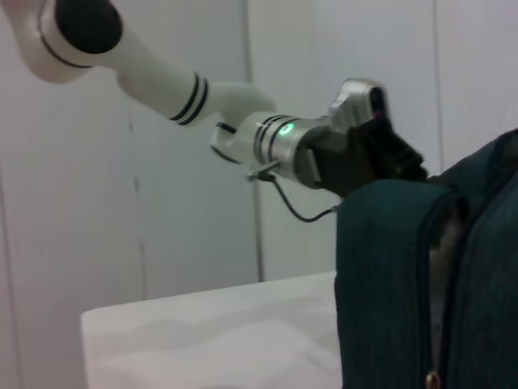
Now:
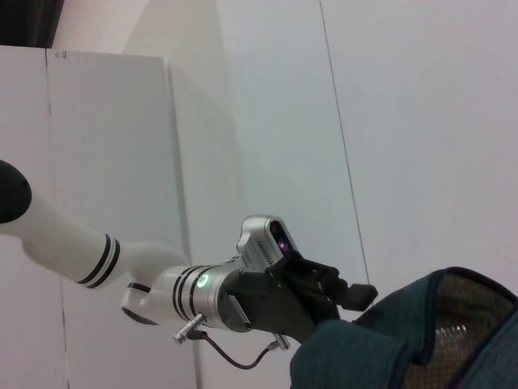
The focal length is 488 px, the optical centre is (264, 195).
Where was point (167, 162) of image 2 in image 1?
[237, 31]
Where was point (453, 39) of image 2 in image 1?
out of view
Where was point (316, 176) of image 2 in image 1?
[398, 44]
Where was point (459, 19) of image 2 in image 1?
out of view
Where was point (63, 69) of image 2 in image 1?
out of view
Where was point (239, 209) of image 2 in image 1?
[310, 82]
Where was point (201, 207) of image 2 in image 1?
[270, 79]
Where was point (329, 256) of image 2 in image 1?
[402, 131]
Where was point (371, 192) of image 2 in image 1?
[459, 62]
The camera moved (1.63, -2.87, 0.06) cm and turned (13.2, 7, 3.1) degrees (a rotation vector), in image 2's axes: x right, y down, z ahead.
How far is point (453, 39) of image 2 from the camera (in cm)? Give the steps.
Match in image 1: out of view, so can't triangulate
Estimated depth ≈ 61.9 cm
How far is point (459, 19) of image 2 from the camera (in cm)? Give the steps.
Match in image 1: out of view, so can't triangulate
Estimated depth ≈ 61.0 cm
